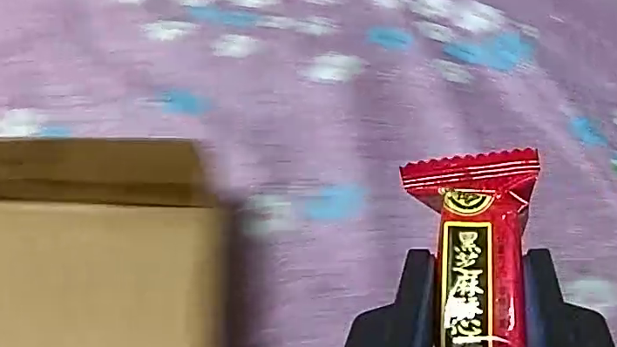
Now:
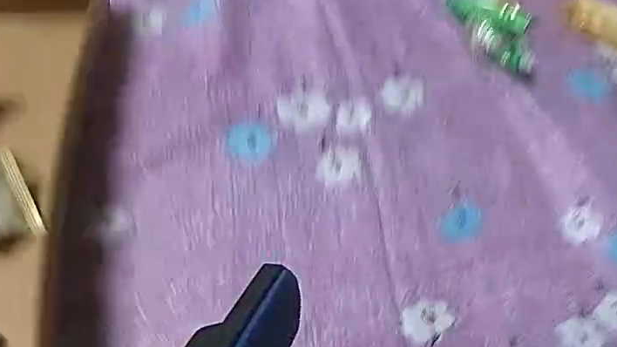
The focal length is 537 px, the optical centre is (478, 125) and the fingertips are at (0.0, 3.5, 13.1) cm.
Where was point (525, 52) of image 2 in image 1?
out of view
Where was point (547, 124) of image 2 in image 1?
out of view
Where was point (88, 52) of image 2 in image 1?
[203, 272]
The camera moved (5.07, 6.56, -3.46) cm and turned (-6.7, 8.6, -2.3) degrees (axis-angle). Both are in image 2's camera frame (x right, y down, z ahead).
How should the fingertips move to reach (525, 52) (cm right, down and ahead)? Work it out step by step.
Match in image 1: out of view, so can't triangulate
Depth by eye ~ 29.8 cm
Right of the camera = (x - centre x) * depth / focal length = (525 - 478) * 29.8 / 537 = 2.6 cm
Down from the camera = (y - centre y) * depth / focal length = (52 - 125) * 29.8 / 537 = -4.1 cm
Offset = (right, down, depth) - fingertips = (2.6, -4.1, 29.8) - (0.0, 3.5, 13.1) = (2.6, -7.6, 16.7) cm
Between the fingers? no
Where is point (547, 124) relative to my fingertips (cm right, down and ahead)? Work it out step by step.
Match in image 1: out of view, so can't triangulate
Depth by eye ~ 29.0 cm
Right of the camera = (x - centre x) * depth / focal length = (547 - 478) * 29.0 / 537 = 3.7 cm
Down from the camera = (y - centre y) * depth / focal length = (124 - 125) * 29.0 / 537 = -0.1 cm
Offset = (right, down, depth) - fingertips = (3.7, -0.1, 29.0) - (0.0, 3.5, 13.1) = (3.7, -3.6, 15.9) cm
Between the fingers? no
